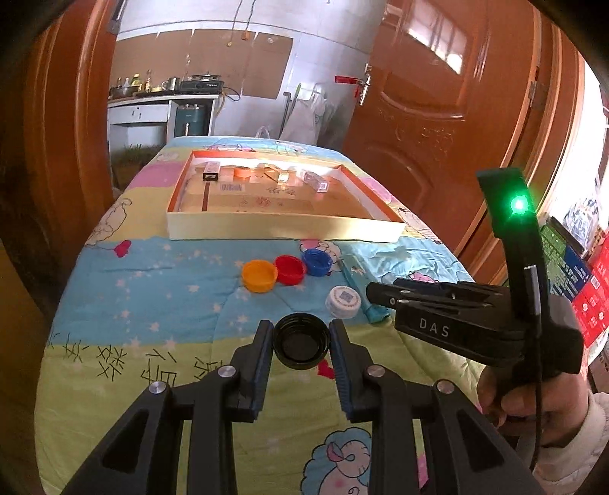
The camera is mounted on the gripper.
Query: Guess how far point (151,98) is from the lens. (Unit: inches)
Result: 39.7 inches.
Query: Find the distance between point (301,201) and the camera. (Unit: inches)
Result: 13.0 inches.
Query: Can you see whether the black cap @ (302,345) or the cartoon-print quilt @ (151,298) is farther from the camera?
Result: The cartoon-print quilt.
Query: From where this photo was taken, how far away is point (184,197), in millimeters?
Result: 270 millimeters.
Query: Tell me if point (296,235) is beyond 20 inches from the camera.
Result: No.
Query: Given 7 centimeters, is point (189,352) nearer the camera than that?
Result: No.
